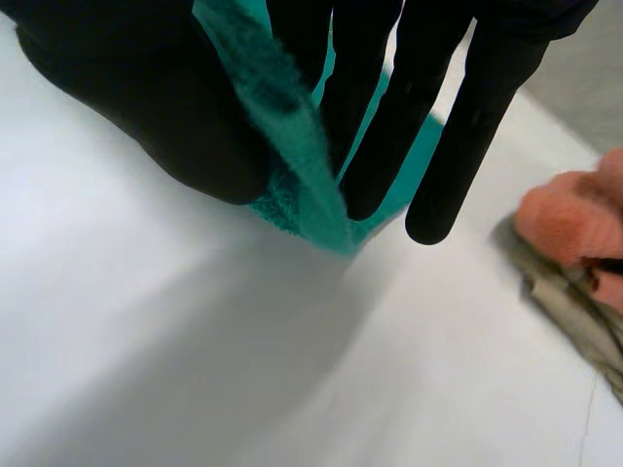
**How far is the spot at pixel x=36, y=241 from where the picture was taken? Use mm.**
200 mm

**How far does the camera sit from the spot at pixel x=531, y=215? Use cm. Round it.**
30 cm

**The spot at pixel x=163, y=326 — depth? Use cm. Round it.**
20 cm

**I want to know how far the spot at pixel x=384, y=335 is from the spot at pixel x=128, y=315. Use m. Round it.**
0.15 m

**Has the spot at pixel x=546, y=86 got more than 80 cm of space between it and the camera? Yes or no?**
No

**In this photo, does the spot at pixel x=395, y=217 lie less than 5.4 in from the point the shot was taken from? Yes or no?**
No

